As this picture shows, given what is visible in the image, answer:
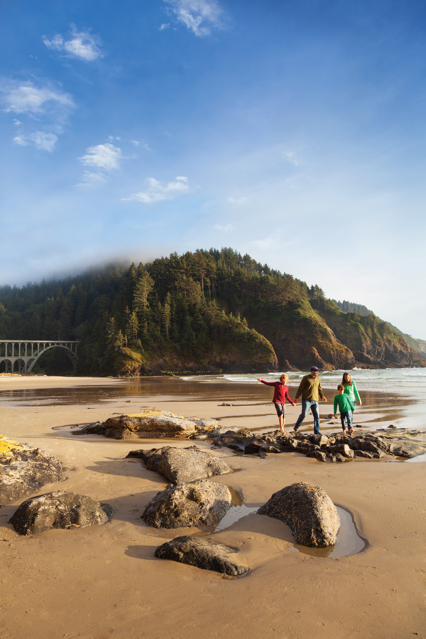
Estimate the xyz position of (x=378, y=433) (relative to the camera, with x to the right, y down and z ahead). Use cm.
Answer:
(471, 325, 938)

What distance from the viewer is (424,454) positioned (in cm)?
751

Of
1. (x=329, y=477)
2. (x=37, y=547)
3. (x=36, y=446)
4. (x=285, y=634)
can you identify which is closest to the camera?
(x=285, y=634)

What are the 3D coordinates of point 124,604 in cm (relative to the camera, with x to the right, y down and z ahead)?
(-69, 223, 257)

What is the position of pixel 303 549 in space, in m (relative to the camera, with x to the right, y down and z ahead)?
(0.98, 2.48, 3.55)

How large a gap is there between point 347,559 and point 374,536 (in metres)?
0.73

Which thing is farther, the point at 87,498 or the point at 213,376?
the point at 213,376

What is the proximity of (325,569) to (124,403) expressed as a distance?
51.3 feet

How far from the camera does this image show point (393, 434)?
9.33m

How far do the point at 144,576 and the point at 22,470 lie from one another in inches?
127

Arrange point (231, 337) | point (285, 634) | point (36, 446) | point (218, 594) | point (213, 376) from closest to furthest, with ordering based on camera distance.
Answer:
point (285, 634) < point (218, 594) < point (36, 446) < point (213, 376) < point (231, 337)

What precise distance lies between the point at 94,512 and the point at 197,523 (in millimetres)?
1280

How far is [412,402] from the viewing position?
16.6 m

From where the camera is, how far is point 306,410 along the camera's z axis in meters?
9.61

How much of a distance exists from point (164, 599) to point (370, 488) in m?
3.98

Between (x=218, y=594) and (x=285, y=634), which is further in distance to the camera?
(x=218, y=594)

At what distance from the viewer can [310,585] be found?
2.87 m

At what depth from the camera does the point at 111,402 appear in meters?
18.2

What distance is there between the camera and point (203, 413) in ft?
45.3

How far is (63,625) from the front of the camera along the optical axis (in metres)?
2.33

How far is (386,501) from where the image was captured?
15.7 feet

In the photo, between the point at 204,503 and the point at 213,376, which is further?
the point at 213,376

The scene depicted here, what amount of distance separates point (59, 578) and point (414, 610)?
295cm
